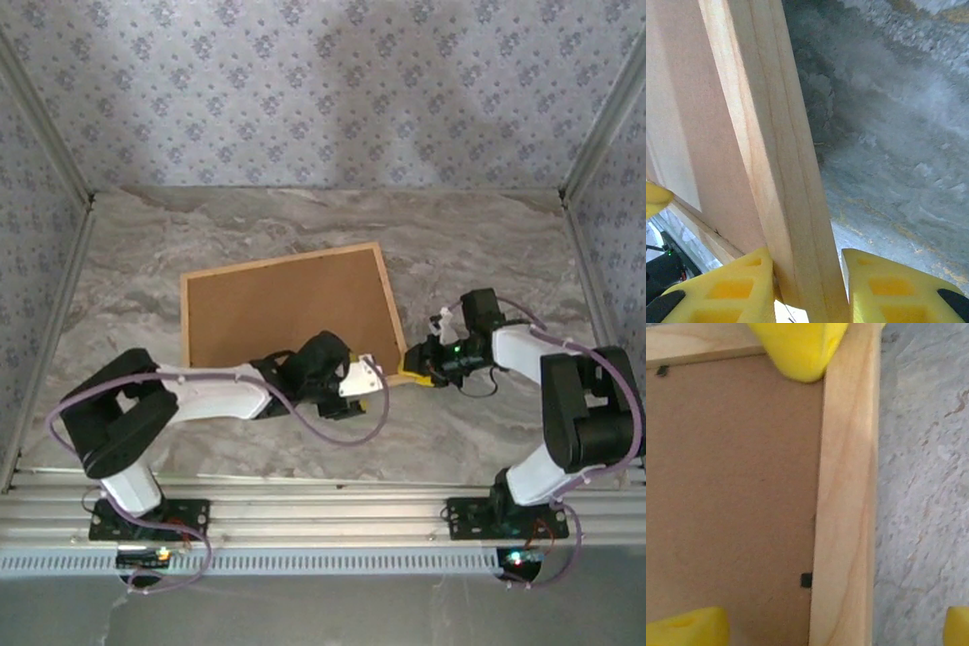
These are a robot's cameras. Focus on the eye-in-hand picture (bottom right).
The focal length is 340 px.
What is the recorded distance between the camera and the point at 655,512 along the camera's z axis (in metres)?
0.138

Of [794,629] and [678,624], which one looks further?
[794,629]

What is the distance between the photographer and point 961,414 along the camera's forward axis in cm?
13.4

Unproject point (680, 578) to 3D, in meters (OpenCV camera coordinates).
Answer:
(-0.047, 0.035, 0.128)

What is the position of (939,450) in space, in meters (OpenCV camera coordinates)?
(0.053, -0.014, 0.133)

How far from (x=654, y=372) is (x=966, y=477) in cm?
13.7

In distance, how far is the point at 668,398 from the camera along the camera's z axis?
14.8 centimetres

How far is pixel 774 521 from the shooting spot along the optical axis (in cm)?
12.2

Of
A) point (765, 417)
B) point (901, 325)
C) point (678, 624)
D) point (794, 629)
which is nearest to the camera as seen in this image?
point (678, 624)

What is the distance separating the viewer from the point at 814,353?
10.4cm

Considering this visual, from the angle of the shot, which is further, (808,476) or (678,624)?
(808,476)

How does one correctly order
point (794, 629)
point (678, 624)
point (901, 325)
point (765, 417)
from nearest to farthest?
point (678, 624) → point (794, 629) → point (765, 417) → point (901, 325)

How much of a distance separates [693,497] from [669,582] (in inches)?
1.30

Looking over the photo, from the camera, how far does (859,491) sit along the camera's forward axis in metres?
0.106

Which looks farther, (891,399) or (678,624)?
(891,399)

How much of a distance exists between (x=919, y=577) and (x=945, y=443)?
2.11 inches

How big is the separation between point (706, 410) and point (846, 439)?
6.4cm

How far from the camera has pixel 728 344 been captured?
0.139 m

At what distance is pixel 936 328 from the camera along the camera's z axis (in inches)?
5.91

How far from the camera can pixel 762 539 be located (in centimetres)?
12.2

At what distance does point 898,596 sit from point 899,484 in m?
0.043

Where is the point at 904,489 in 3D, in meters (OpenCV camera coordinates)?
(0.038, 0.002, 0.132)
